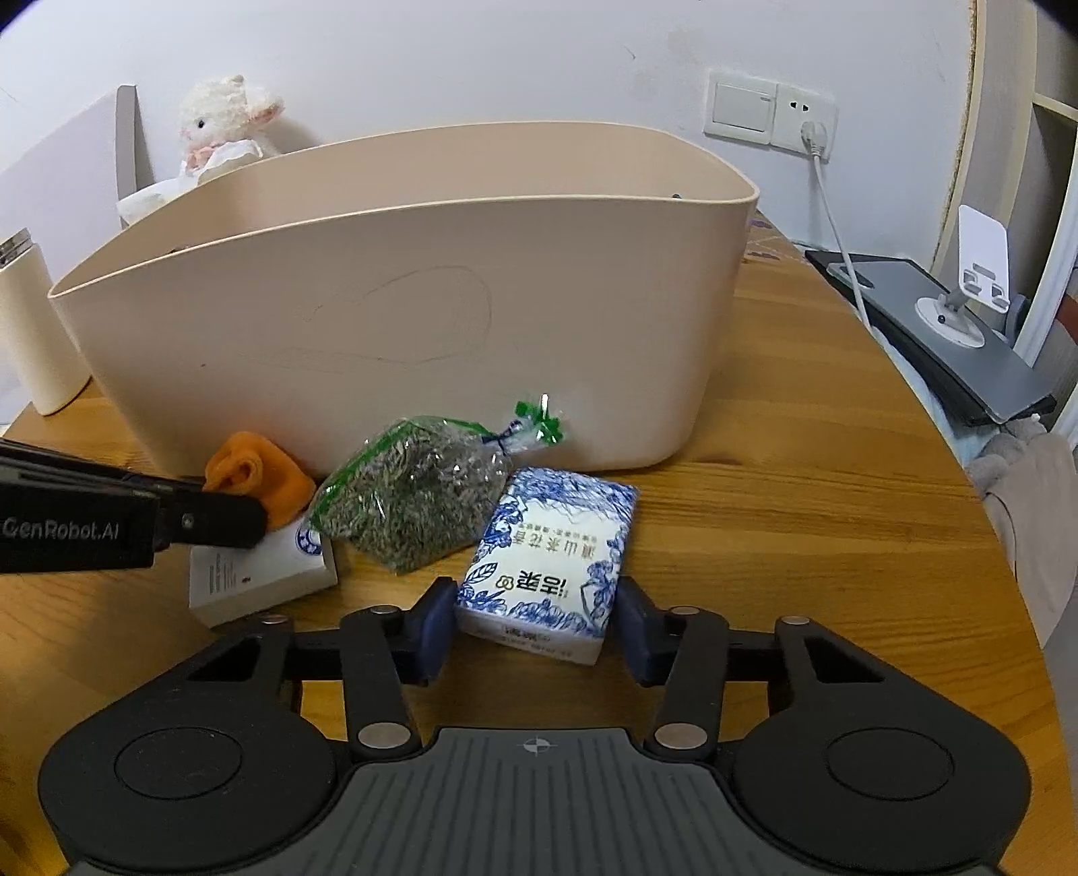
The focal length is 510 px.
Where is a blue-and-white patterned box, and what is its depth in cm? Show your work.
Position in the image: (540, 582)
Opposite edges: (479, 543), (617, 578)
Size in pixels = sqrt((617 - 479)^2 + (578 - 543)^2) = 142 px
Physical size ≈ 4.1 cm
Depth = focal length * physical size / size in pixels = 510 * 4.1 / 142 = 14.7 cm
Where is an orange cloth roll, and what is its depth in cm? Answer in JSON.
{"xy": [248, 463], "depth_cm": 16.4}
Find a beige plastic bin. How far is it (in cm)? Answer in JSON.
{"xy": [320, 296], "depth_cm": 13.2}
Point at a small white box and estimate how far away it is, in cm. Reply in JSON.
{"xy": [286, 567], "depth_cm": 16.4}
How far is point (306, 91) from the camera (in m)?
0.456
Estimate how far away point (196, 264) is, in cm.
11.8
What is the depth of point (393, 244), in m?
0.122
